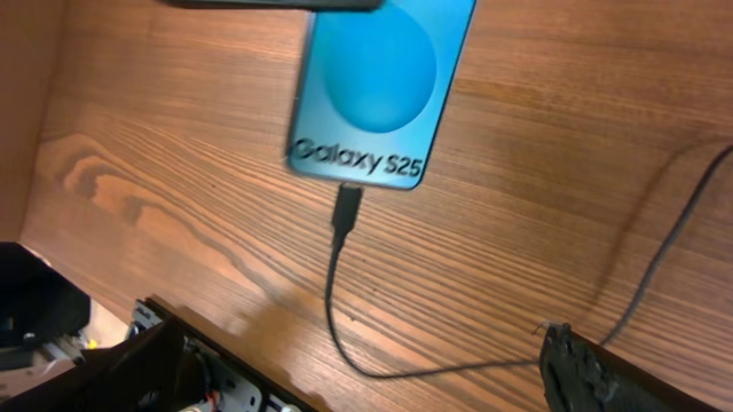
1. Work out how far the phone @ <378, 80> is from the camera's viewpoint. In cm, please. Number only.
16.2
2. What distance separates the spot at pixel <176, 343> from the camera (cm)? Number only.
9.4
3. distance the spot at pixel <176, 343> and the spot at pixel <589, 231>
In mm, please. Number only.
297
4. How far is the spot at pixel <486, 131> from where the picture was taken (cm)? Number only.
32.8
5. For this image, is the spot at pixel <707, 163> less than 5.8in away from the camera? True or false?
False
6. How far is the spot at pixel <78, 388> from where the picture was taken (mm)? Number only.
61
